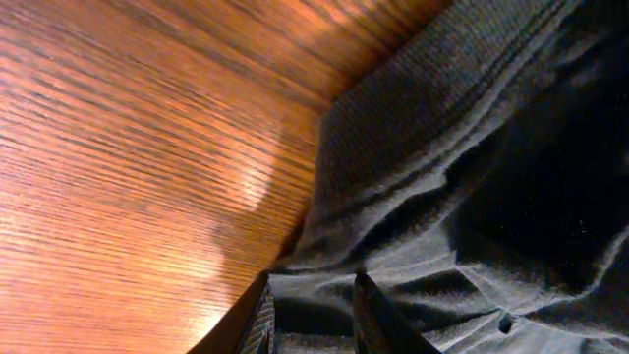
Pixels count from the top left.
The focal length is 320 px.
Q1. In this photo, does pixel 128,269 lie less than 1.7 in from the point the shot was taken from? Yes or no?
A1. No

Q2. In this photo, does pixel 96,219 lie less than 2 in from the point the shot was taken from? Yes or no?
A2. No

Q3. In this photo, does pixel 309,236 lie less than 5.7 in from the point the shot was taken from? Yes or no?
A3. Yes

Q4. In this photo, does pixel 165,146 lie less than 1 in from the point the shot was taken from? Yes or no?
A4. No

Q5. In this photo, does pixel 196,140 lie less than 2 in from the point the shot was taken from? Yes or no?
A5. No

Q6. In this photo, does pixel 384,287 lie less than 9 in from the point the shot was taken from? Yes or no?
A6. Yes

